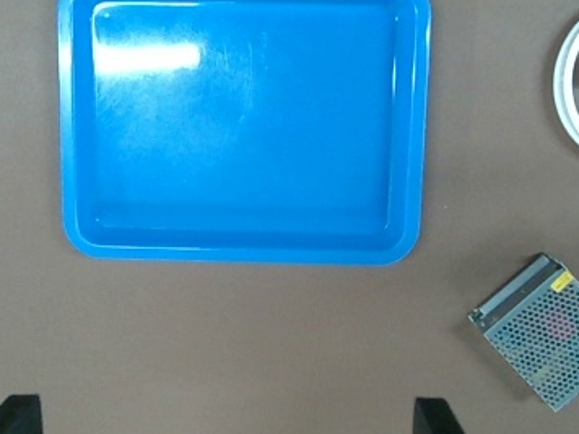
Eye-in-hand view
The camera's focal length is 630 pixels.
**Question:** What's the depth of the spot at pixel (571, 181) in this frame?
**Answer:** 62.4 cm

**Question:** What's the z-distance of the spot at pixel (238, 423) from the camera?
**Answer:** 65.9 cm

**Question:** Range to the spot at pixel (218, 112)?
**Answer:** 59.7 cm

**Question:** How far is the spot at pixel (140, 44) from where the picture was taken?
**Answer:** 58.2 cm

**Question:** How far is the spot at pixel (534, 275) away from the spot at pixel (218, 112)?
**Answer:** 34.2 cm

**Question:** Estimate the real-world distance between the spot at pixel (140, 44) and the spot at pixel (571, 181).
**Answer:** 43.7 cm

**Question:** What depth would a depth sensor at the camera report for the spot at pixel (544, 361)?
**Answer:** 61.6 cm

